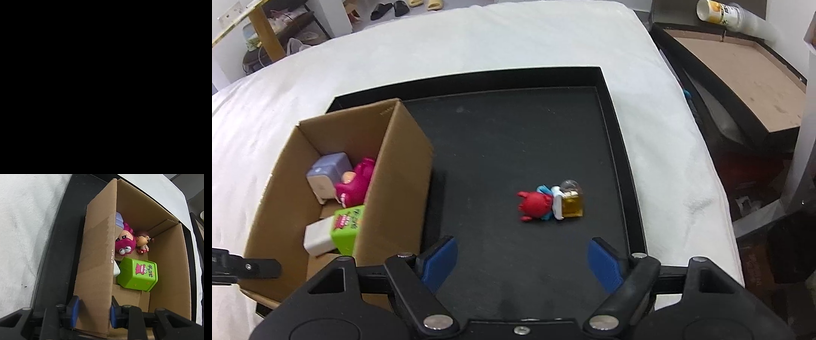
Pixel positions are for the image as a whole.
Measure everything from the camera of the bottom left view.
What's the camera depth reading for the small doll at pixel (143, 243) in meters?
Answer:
0.275
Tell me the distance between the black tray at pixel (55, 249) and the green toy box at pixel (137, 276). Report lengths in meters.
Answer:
0.124
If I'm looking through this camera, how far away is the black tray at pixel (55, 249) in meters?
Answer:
0.213
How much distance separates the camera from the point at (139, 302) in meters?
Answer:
0.248
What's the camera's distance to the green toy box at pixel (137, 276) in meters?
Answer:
0.218
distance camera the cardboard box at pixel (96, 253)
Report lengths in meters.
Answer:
0.163
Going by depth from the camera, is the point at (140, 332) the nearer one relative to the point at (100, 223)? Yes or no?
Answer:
Yes.
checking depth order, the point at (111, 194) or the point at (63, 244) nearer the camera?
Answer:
point at (111, 194)
